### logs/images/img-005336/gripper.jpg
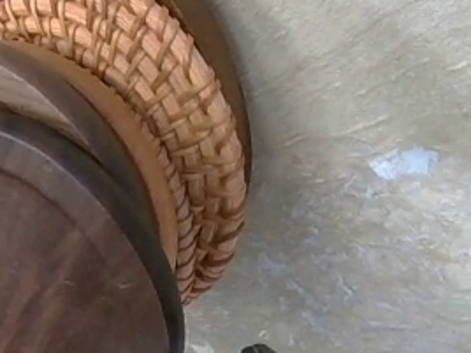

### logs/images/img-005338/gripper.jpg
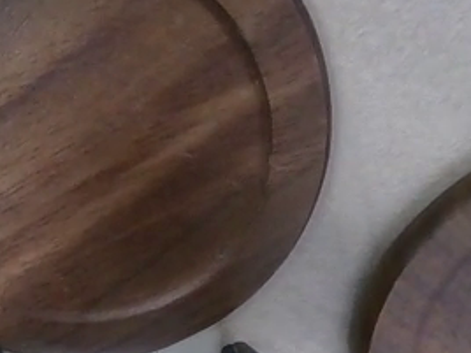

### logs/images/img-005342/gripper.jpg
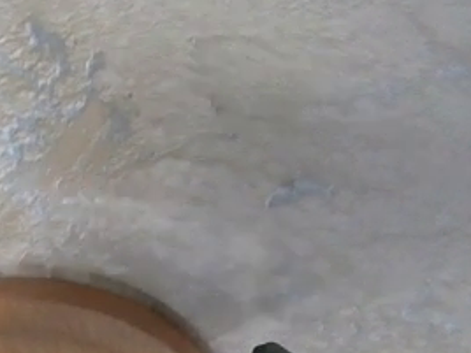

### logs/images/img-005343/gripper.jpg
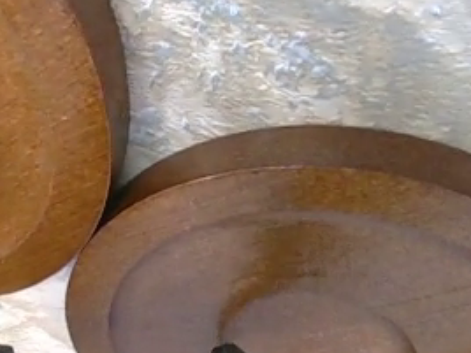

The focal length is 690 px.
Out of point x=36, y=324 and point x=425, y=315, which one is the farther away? point x=36, y=324
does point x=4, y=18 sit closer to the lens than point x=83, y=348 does yep
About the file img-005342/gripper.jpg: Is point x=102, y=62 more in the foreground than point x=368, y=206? yep
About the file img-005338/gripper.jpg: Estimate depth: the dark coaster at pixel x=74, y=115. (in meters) 0.122 m
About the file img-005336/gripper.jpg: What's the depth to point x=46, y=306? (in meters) 0.158 m
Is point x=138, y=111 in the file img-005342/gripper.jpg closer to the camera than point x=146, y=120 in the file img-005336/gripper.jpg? yep
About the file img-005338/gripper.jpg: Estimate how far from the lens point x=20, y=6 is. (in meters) 0.114 m
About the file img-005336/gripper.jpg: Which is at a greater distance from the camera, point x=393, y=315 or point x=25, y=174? point x=393, y=315
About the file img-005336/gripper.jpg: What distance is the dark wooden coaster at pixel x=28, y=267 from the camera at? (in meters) 0.154 m
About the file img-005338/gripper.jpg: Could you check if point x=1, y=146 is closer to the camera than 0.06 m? nope
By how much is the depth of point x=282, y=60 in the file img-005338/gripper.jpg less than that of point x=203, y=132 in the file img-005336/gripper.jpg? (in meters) 0.042 m
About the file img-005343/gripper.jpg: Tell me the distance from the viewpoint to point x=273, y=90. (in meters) 0.117 m
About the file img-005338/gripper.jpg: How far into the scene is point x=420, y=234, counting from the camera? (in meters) 0.141 m
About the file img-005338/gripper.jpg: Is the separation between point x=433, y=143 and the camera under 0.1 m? nope
